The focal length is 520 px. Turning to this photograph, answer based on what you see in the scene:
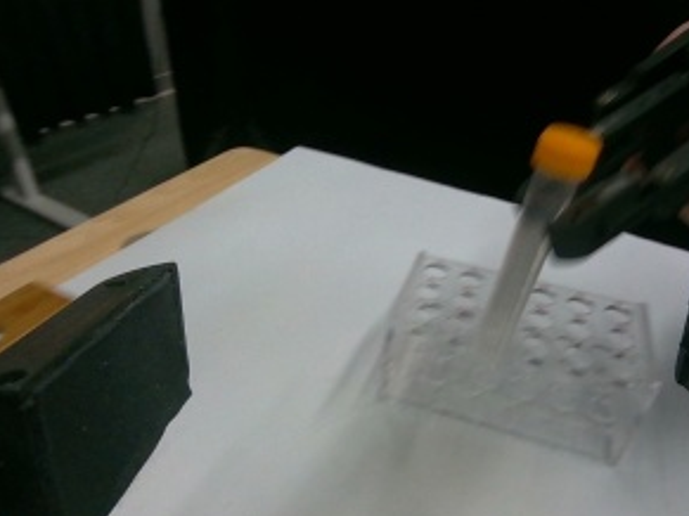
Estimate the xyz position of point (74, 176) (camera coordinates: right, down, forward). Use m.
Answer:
(-0.960, -0.292, 1.914)

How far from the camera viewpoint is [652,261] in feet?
1.61

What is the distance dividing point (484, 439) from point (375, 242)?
0.767ft

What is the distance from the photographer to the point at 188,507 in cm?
28.2

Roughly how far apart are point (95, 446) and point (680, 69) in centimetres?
25.1

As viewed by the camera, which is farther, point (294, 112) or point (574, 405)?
point (294, 112)

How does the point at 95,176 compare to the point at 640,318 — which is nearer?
the point at 640,318

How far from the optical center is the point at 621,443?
291 millimetres

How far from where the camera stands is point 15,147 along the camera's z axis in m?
1.61

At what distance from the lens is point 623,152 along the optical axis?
21.4cm

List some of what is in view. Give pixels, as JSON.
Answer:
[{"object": "transparent rack", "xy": [522, 353]}]

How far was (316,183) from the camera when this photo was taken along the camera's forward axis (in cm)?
60.5

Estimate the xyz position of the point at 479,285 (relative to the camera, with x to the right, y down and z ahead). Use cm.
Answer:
(9.1, 1.8, 34.1)

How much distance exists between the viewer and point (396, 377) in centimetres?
33.1

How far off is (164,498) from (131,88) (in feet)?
8.23

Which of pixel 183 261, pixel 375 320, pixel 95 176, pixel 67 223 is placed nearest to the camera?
pixel 375 320

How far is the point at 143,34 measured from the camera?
239.8 centimetres

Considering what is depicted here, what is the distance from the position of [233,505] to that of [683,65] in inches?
12.19
